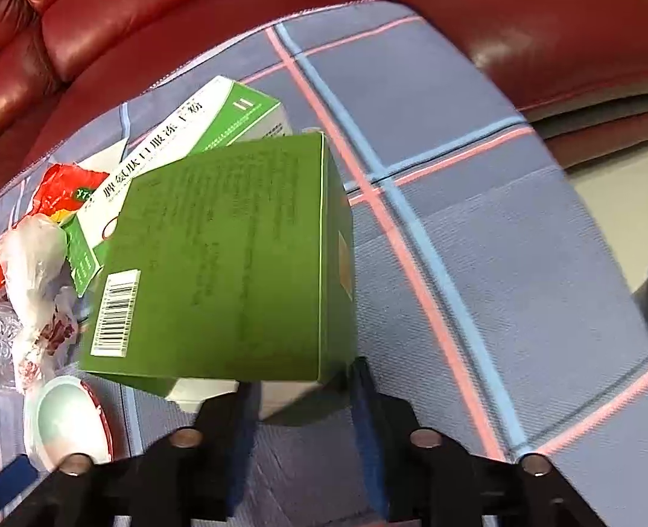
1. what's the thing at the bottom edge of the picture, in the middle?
a black robot gripper
2. Range to pixel <306, 245>? (in cm) Answer in JSON.
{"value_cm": 11.2}
3. From where the camera sits, does the point at <67, 419> lie nearer than pixel <180, 337>? Answer in JSON.
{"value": false}
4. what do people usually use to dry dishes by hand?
a dish towel
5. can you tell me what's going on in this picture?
a black gripper is at a green box on a table with a plaid cloth, with another box, some plastic packaging and a small round container off to the left.
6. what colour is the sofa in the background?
it's a dark red.
7. Find the depth of the cloth at <463, 262>. (in cm) Answer in JSON.
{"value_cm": 16.3}
